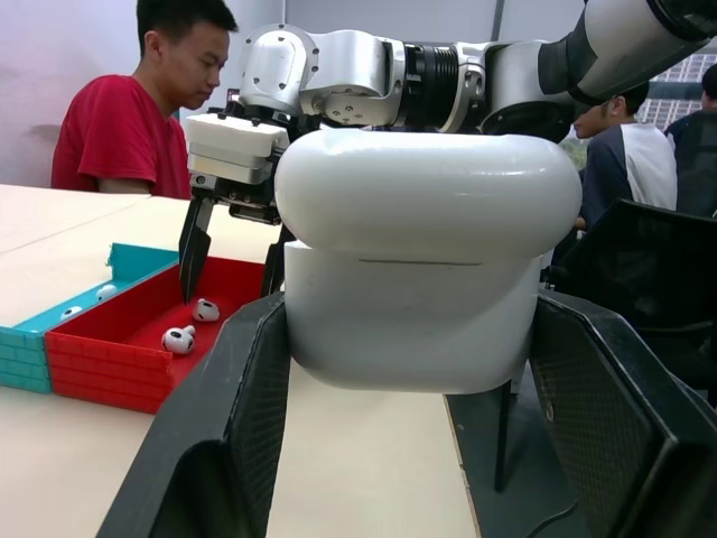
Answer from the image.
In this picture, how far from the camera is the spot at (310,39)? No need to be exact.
I'd say 30 centimeters.
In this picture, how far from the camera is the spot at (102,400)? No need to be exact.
I'd say 24 centimeters.
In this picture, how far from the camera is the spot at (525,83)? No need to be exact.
I'd say 31 centimeters.
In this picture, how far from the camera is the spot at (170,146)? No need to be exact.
I'd say 100 centimeters.
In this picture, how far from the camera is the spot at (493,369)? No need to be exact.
I'd say 9 centimeters.
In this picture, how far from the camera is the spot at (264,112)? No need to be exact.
I'd say 29 centimeters.
